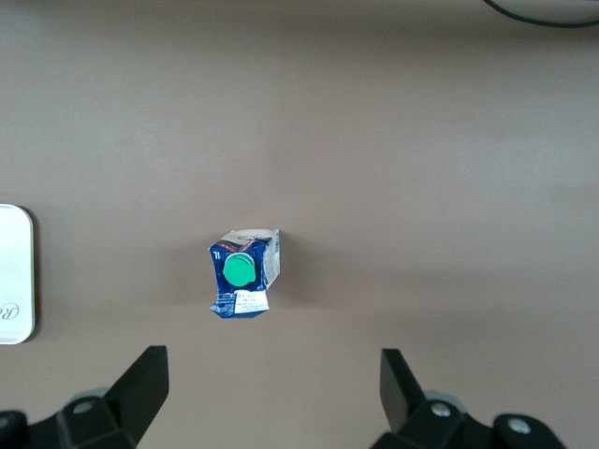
Is the pointing axis of your fingers within 20 mm of the green cap? Yes or no? Answer: no
Along the gripper's forward direction, how far do the fingertips have left to the green cap? Reply in plain English. Answer: Around 205 mm to go.
